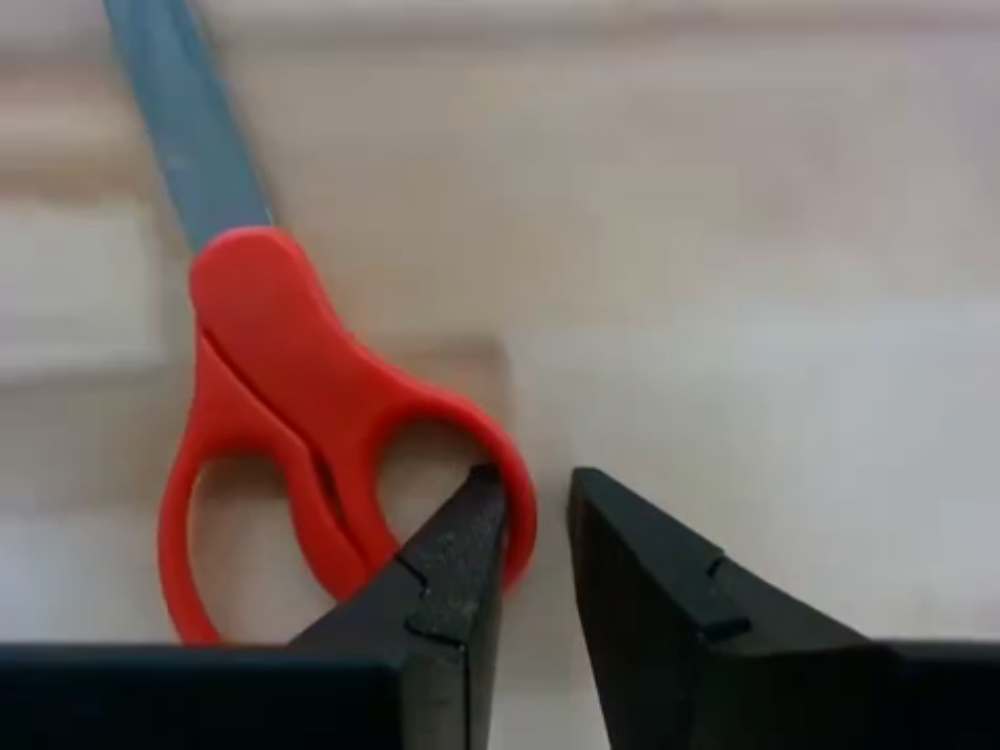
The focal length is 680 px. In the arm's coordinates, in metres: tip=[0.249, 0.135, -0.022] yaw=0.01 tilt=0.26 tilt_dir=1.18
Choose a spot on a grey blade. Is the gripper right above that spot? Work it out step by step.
Grey blade: at (206, 147)
Going straight down, the gripper lands at: (538, 498)
Gap right in the image ≈ -0.050 m
Gap up in the image ≈ 0.056 m
Image right, in the arm's axes = (cos(yaw), sin(yaw)) = (cos(0.01), sin(0.01)) = (1.000, 0.010)
Image up, in the arm's axes = (-sin(yaw), cos(yaw)) = (-0.010, 1.000)
Move = gap right * image right + gap up * image up = -0.050 * (1.000, 0.010) + 0.056 * (-0.010, 1.000) = (-0.051, 0.056) m
Target = tip + move = (0.249, 0.135) + (-0.051, 0.056) = (0.198, 0.191) m
Distance to move = sqrt((-0.051)^2 + 0.056^2) = 0.076 m
Lined up (within 0.02 m)? 0.076 >= 0.02, so no
